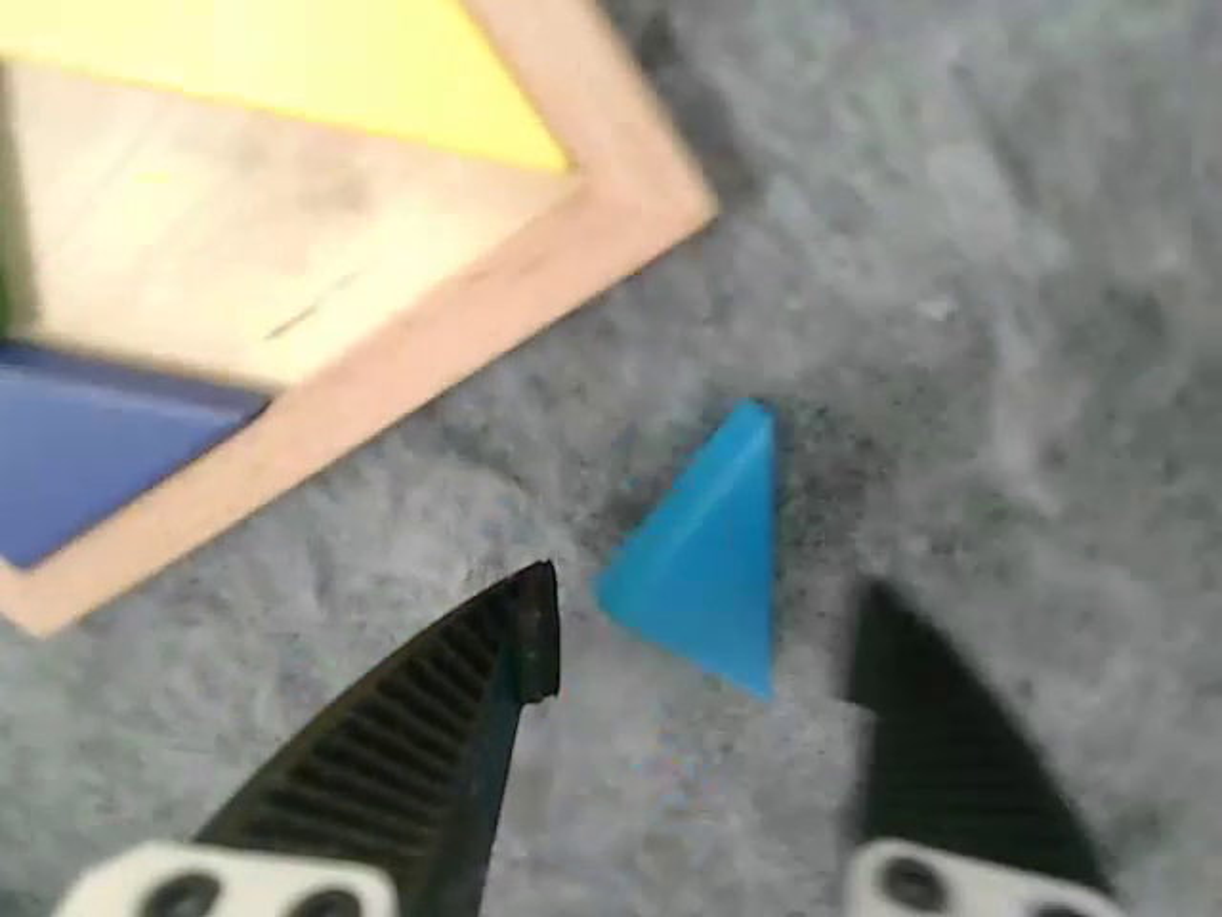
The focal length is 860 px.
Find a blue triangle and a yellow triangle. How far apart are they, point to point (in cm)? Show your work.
Blue triangle: pixel (690, 577), depth: about 11.9 cm
Yellow triangle: pixel (392, 67), depth: about 9.0 cm
Offset across the image: about 6.6 cm
Depth offset = 11.9 - 9.0 = 2.9 cm
Total distance = sqrt(offset across the image^2 + depth offset^2) = sqrt(6.6^2 + 2.9^2) = 7.2 cm
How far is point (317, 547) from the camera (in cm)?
13.2
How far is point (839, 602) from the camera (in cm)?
13.4
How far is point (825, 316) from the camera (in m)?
0.111
